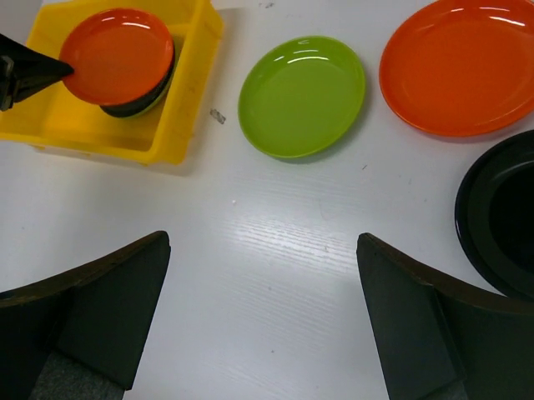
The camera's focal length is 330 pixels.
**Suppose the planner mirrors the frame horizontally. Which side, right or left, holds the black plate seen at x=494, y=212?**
left

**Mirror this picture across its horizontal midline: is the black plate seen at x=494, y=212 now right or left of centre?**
right

